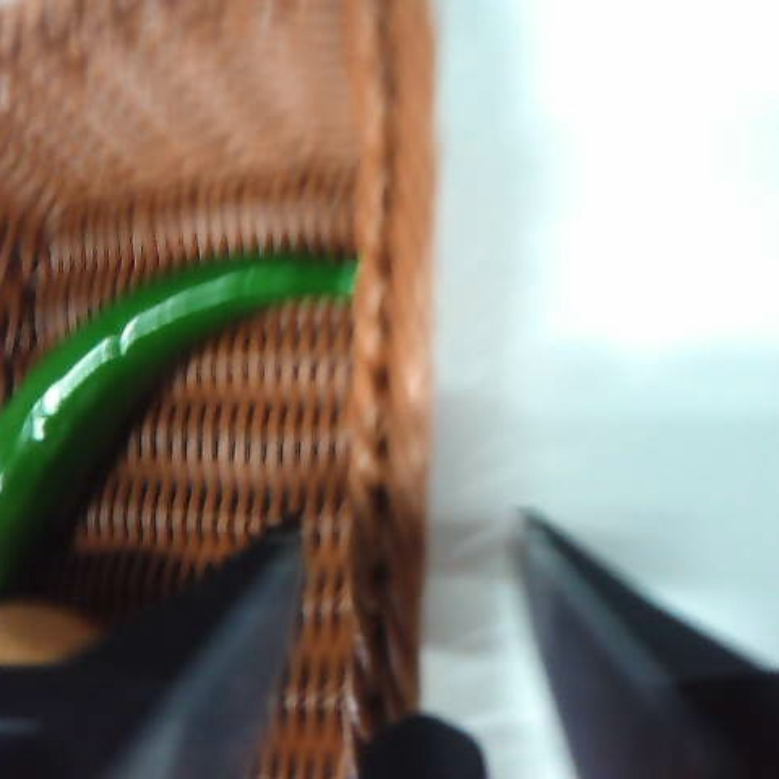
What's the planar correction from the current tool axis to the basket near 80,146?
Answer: left by 0.098 m, up by 0.060 m
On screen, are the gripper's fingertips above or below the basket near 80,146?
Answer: below
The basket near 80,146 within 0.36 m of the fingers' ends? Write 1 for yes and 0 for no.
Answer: 1
